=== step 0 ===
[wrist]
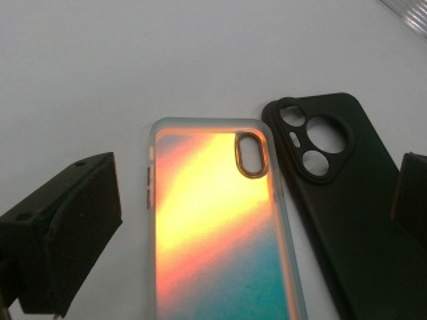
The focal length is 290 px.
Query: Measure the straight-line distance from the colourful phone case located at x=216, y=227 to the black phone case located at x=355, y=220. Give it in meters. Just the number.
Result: 0.079
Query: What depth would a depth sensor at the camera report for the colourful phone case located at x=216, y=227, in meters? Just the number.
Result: 0.157
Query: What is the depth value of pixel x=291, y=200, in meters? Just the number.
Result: 0.172
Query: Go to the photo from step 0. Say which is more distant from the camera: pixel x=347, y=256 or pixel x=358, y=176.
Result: pixel x=358, y=176
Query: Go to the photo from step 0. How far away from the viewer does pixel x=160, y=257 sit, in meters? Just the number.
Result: 0.146
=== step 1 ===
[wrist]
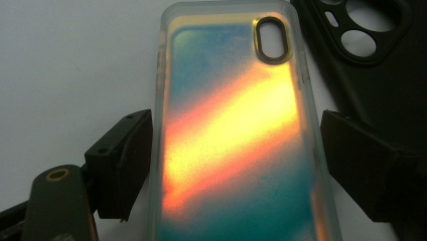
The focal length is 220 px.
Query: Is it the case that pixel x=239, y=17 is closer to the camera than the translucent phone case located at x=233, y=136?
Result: nope
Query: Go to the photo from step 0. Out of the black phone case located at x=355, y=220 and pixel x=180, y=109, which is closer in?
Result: black phone case located at x=355, y=220
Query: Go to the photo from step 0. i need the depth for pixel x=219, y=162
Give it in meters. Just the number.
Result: 0.175
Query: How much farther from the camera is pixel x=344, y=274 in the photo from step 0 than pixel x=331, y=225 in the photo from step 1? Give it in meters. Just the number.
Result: 0.068
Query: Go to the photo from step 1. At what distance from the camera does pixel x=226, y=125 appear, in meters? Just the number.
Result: 0.090
